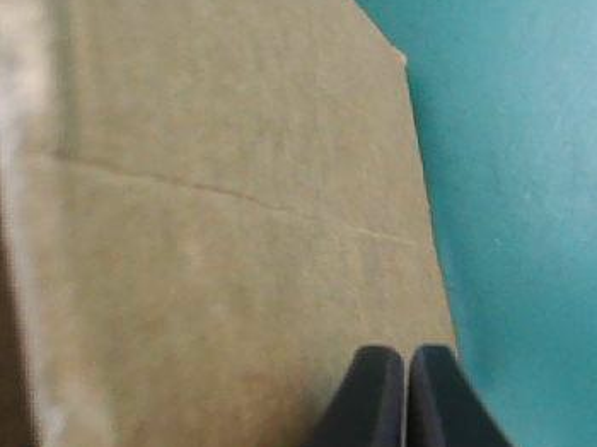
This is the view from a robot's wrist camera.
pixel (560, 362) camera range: 245 mm.
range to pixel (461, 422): 95 mm.
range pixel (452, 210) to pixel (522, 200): 22 mm.
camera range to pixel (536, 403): 247 mm.
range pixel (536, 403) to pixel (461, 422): 164 mm.
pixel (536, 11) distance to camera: 250 mm.
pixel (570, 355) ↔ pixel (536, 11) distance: 105 mm.
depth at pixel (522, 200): 250 mm.
